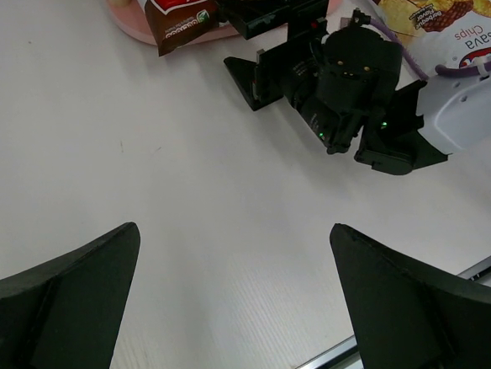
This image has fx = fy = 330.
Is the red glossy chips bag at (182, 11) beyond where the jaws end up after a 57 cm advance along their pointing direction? no
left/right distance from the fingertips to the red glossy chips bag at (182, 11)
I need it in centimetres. left 7 cm
